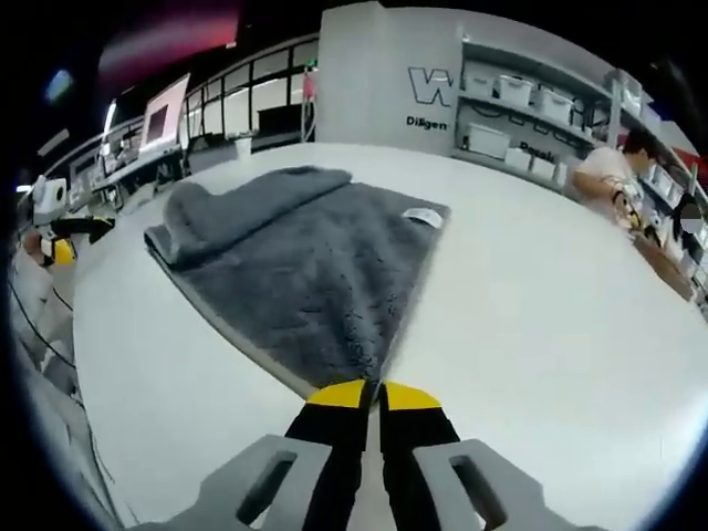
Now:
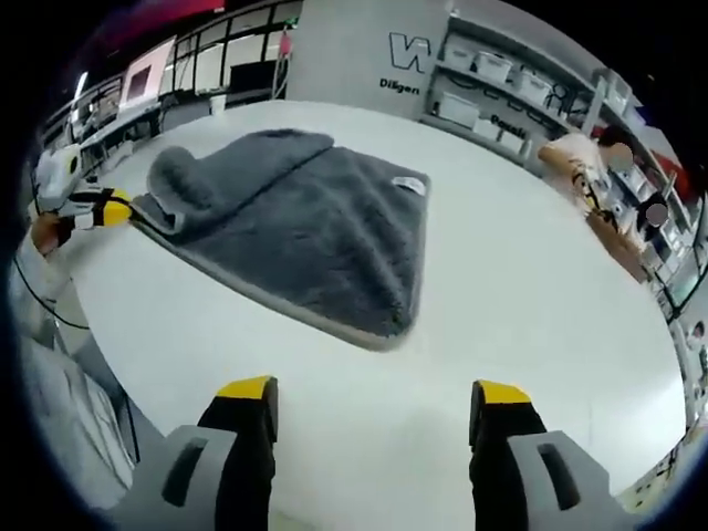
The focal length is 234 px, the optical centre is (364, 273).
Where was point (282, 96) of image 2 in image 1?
[312, 139]
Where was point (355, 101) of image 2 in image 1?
[385, 141]
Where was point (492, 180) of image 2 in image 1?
[547, 218]
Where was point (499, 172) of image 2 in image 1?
[548, 205]
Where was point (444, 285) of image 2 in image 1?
[535, 392]
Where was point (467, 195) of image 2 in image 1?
[532, 242]
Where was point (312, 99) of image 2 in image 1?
[342, 141]
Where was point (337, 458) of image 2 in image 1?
out of view
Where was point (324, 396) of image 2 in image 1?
out of view
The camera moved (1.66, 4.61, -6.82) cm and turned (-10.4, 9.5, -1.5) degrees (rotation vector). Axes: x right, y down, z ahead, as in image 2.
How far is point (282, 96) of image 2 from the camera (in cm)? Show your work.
Match in image 1: (312, 139)
Lens distortion: too large to triangulate
Estimated depth ~ 246.5 cm
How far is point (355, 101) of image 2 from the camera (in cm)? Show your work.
Match in image 1: (385, 141)
Lens distortion: too large to triangulate
Estimated depth ~ 251.3 cm
